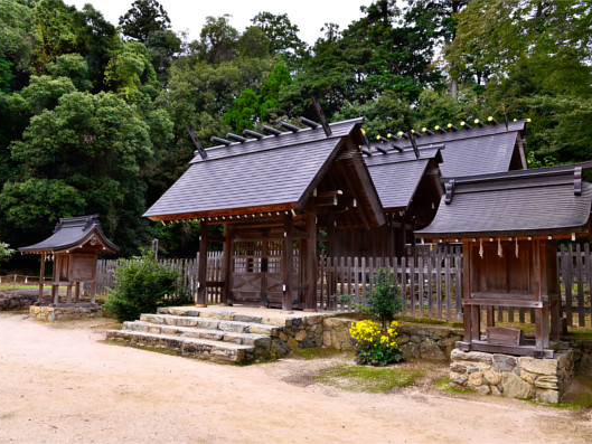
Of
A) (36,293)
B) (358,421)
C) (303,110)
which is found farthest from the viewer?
(303,110)

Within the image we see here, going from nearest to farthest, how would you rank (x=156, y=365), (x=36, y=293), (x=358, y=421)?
(x=358, y=421) < (x=156, y=365) < (x=36, y=293)

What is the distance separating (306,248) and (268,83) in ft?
89.5

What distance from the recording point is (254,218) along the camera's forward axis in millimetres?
12197

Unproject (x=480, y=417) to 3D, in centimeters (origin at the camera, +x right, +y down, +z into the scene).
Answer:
(239, 254, 571)

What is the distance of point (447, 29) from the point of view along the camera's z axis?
36.0m

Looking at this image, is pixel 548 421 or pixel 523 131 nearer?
pixel 548 421

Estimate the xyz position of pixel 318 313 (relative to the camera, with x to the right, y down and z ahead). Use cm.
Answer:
(55, 227, 1073)

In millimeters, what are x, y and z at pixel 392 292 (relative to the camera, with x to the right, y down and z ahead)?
(2031, 1492, 9245)

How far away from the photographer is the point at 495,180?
25.6 ft

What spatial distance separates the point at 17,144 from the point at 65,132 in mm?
4110

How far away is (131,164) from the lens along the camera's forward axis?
28248mm

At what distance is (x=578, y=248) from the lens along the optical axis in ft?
31.5

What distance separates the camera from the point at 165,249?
32.2 metres

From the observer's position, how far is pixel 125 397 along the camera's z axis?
5.85 meters

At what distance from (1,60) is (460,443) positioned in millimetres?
34714

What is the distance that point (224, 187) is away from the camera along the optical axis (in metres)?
12.3

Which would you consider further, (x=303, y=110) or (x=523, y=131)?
(x=303, y=110)

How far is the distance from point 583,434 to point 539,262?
258 centimetres

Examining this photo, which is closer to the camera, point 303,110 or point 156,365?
point 156,365

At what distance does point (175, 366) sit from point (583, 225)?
22.9 feet

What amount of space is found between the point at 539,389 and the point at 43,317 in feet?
49.6

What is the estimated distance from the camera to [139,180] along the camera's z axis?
3051 centimetres
